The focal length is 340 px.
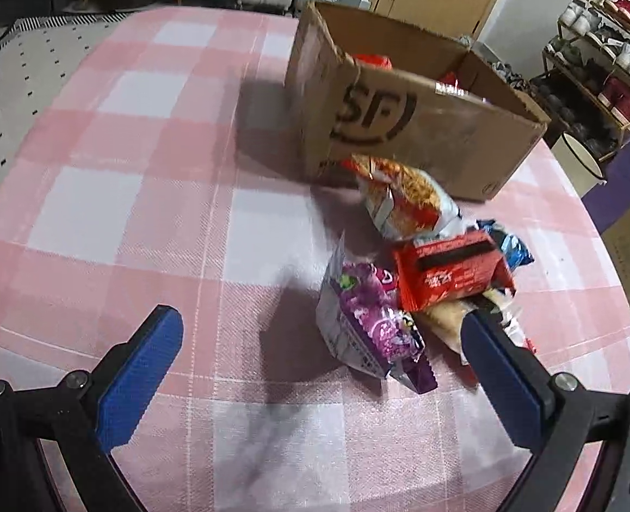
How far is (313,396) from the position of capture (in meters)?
0.213

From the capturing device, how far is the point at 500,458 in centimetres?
21.0

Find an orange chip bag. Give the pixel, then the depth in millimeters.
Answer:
(407,198), 241 millimeters

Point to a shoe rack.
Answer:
[614, 62]

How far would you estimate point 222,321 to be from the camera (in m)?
0.225

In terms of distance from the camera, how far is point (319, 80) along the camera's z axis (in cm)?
25.0

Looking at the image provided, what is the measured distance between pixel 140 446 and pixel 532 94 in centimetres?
264.2

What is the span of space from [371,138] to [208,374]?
22.3 cm

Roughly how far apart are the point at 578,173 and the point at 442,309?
4.794 feet

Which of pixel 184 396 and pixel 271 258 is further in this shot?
pixel 271 258

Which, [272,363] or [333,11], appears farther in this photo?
[333,11]

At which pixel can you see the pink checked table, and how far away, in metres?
(130, 209), 0.250 metres

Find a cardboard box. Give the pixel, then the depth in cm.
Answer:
[418,127], 26.0 cm

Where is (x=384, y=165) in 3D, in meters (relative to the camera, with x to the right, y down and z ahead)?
(0.059, -0.076, 0.272)

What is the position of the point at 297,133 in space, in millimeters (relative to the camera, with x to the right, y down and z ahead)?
(-19, -129, 336)

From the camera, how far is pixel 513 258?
0.940ft

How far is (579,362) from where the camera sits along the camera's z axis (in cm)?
28.3

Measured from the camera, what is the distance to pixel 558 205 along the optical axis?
43.2 cm

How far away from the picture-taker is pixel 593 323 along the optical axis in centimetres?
32.0

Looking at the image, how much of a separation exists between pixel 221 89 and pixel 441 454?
439 mm

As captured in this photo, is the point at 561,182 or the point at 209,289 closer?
the point at 209,289

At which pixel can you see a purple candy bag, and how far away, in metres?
(369,323), 0.178 metres

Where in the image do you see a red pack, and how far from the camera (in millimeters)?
(451, 274), 226 millimeters
